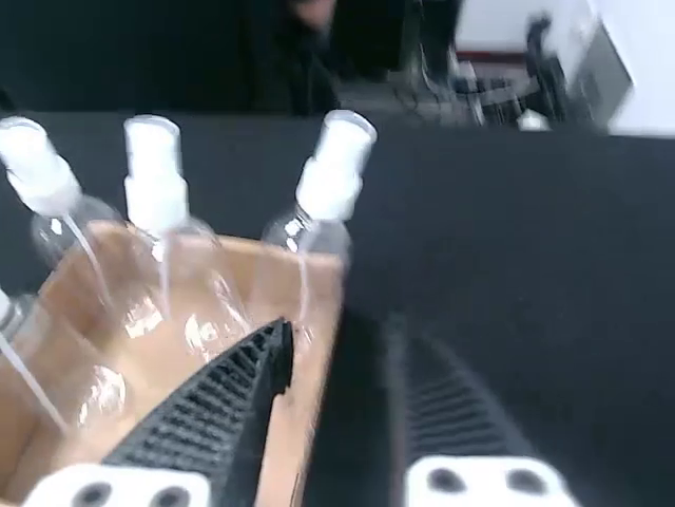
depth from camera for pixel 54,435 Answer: Estimated at 24.5 cm.
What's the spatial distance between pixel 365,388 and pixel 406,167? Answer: Looks like 16.1 cm.
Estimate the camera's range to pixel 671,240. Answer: It's 29.3 cm away.
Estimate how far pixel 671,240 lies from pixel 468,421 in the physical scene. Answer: About 27.5 cm, straight-line.
